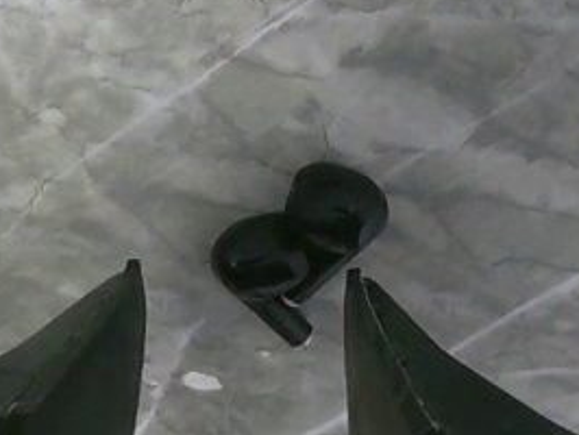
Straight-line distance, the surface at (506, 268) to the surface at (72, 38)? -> About 9.1 cm
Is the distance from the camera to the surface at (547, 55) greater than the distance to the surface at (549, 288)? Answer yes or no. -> No
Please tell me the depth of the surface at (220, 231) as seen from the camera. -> About 16.3 cm
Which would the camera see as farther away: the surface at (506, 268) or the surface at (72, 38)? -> The surface at (506, 268)
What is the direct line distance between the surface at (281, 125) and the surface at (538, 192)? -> About 4.9 cm
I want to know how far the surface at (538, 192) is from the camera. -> About 15.9 cm
